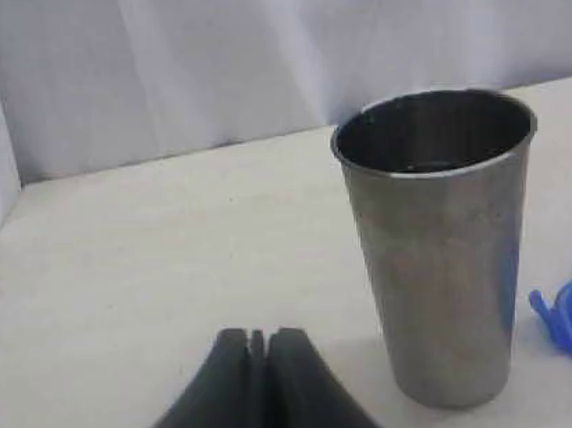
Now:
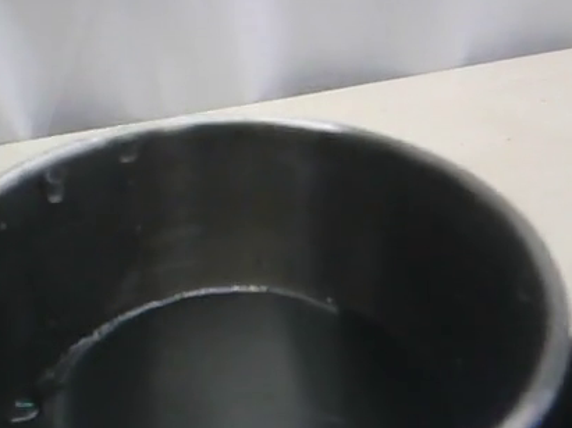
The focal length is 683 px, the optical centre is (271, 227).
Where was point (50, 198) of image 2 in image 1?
[374, 117]
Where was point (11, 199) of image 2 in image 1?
[363, 116]
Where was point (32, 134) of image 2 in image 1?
[328, 122]
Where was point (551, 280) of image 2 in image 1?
[535, 128]
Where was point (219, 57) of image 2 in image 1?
[453, 64]
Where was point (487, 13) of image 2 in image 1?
out of view
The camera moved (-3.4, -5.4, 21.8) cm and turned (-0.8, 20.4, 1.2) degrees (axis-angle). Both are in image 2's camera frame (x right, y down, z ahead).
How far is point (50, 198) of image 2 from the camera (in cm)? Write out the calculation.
Same point in image 1: (374, 117)
Lens distortion: small
With the camera's turn undone = (374, 117) rotated by (0.8, -20.4, -1.2) degrees = (125, 106)
Disparity in y = 106 − 198 = -92 px
Pixels from centre = 106 − 227 = -121 px
Depth = (focal length × move down − pixels from centre × move ahead) ÷ disparity = (683 × (-5.4) − (-121) × 21.8) ÷ (-92) = (-3688.2 − (-2637.8)) ÷ (-92) = -1050.4 ÷ (-92) = 11.4 cm
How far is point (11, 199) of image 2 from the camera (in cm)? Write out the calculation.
Same point in image 1: (363, 116)
Lens distortion: small
With the camera's turn undone = (363, 116) rotated by (0.8, -20.4, -1.2) degrees = (114, 105)
Disparity in x = 114 − 11 = 103 px
Pixels from centre = 114 − 271 = -157 px
Depth = (focal length × move right − pixels from centre × move ahead) ÷ disparity = (683 × (-3.4) − (-157) × 21.8) ÷ 103 = (-2322.2 − (-3422.6)) ÷ 103 = 1100.4 ÷ 103 = 10.7 cm
